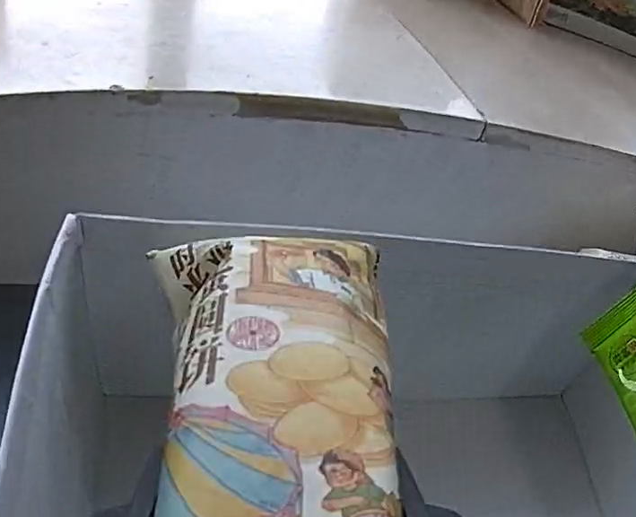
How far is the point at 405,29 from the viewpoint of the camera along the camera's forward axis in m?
0.411

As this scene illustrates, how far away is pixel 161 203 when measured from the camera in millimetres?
297

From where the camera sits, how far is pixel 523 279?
24.4cm

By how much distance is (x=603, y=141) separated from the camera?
340 mm

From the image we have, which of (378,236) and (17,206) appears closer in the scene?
(378,236)

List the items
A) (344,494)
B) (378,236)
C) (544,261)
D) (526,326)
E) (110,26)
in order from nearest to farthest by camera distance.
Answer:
(344,494) < (378,236) < (544,261) < (526,326) < (110,26)

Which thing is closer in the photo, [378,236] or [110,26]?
[378,236]

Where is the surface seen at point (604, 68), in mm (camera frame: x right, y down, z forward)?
(303, -207, 505)

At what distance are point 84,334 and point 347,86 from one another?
0.191 meters

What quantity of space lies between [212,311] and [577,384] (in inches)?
10.56

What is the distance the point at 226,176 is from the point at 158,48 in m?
0.090

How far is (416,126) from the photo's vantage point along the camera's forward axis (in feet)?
0.980

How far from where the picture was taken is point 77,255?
19.5cm

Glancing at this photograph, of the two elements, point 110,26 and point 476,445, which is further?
point 110,26

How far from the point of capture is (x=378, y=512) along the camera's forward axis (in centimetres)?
8.4

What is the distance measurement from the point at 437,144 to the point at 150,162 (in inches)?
6.27

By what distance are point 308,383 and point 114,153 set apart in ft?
0.688

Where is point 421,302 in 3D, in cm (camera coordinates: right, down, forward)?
(4.6, 1.9, 24.5)

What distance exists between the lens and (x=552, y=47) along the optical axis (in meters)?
0.500

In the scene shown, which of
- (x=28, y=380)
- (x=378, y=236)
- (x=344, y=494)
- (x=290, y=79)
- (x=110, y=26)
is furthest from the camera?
(x=110, y=26)

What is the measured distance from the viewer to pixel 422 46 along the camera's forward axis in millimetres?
386

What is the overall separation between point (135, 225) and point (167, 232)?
1.3 centimetres

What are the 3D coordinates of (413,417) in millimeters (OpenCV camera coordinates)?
(54, 86, 290)
